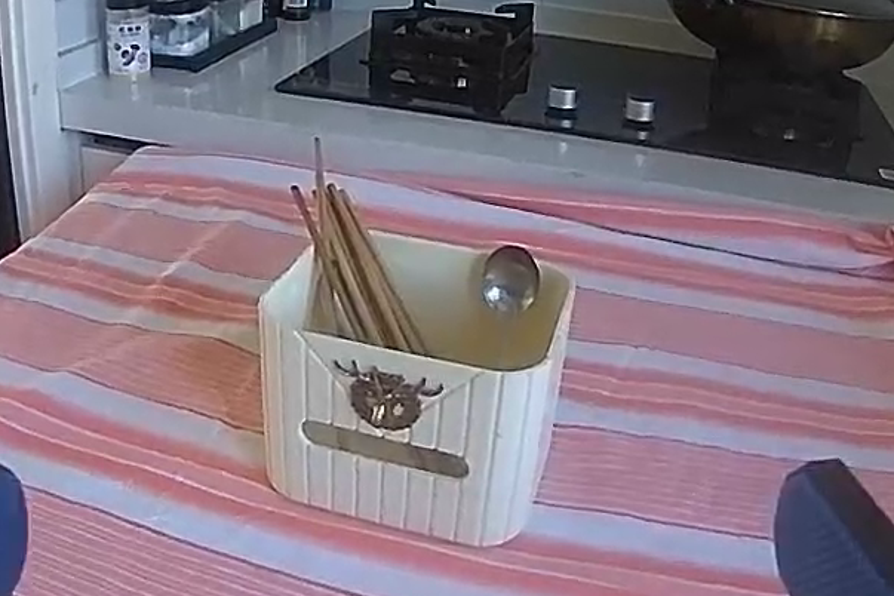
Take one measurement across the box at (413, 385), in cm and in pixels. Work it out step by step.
Real size: about 15.6 cm
Opposite edges: (263, 357), (553, 412)
Size in the image = sqrt((553 - 263)^2 + (412 - 357)^2) = 295 px
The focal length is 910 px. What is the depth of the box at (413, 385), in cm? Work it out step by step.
Depth = focal length * real size / size in the image = 910 * 15.6 / 295 = 48.1 cm
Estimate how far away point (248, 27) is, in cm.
127.1
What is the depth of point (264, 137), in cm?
95.7
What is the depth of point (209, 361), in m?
0.641
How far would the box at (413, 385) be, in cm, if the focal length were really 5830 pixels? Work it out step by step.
Depth = focal length * real size / size in the image = 5830 * 15.6 / 295 = 308.3 cm
